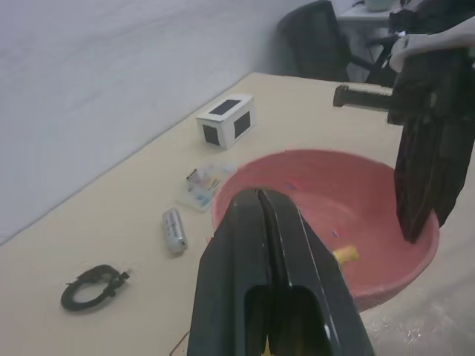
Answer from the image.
[INFO] the white box at (228,121) - width: 8.6 centimetres
[INFO] the small cylinder at (174,231) - width: 2.9 centimetres
[INFO] the white box at (228,121) longest visible dimension: 12.1 centimetres
[INFO] farthest of the small cylinder at (174,231) and the white box at (228,121): The white box
